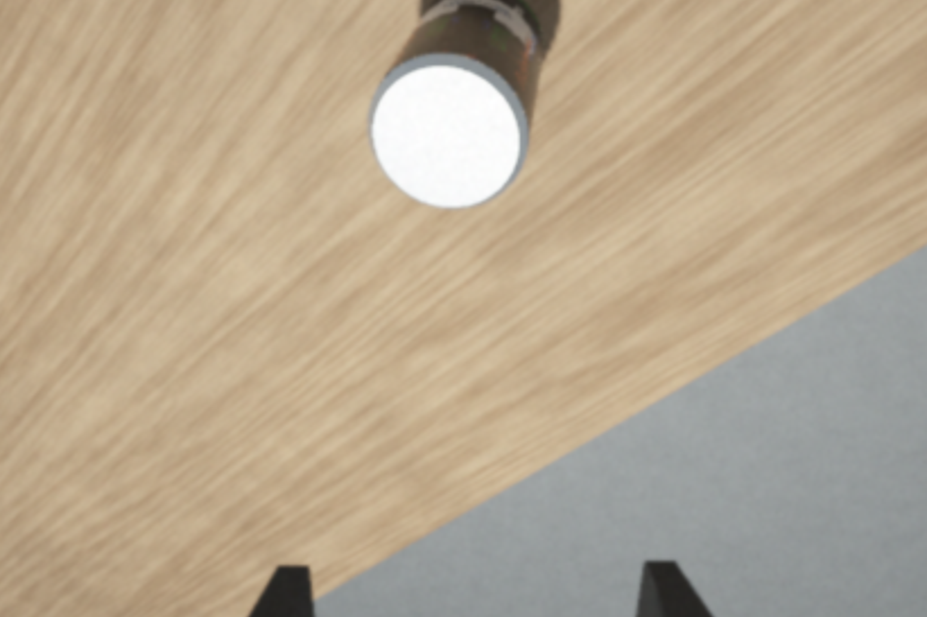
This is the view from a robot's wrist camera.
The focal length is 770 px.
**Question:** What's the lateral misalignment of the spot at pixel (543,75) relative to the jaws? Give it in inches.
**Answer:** right 1.8 in

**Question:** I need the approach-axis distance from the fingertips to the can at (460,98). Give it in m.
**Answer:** 0.240 m

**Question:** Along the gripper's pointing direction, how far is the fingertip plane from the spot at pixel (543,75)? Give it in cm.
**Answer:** 36.1 cm

